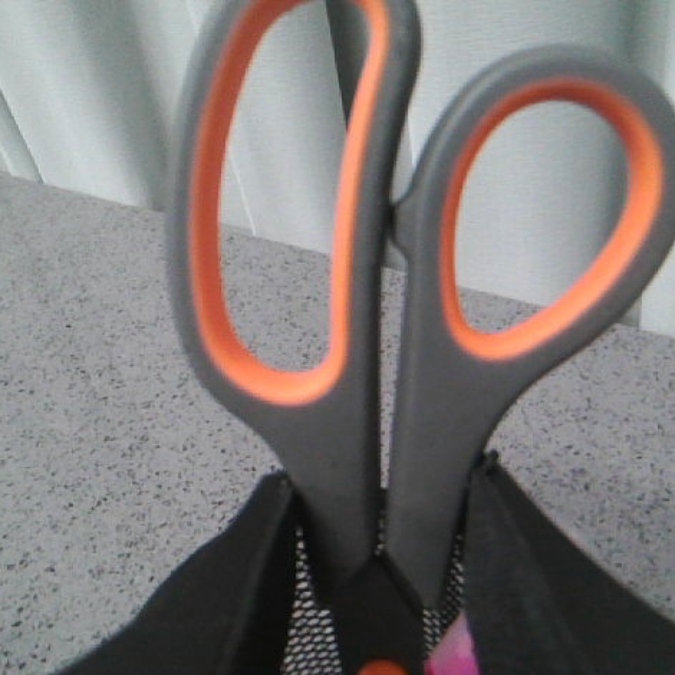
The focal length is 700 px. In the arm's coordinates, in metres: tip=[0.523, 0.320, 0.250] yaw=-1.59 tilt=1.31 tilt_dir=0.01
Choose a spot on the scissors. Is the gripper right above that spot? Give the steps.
Scissors: pixel (407, 302)
Spot straight below the gripper: (387, 521)
Error right in the image ~ 0.008 m
Error up in the image ~ 0.003 m
Image right, in the arm's axes = (cos(yaw), sin(yaw)) = (cos(-1.59), sin(-1.59)) = (-0.019, -1.000)
Image up, in the arm's axes = (-sin(yaw), cos(yaw)) = (1.000, -0.019)
Move = error right * image right + error up * image up = 0.008 * (-0.019, -1.000) + 0.003 * (1.000, -0.019) = (0.003, -0.008) m
Target = tip + move = (0.523, 0.320) + (0.003, -0.008) = (0.526, 0.312) m
Distance to move = sqrt(0.003**2 + (-0.008)**2) = 0.009 m
Lined up (within 0.02 m)? 0.009 < 0.02, so yes
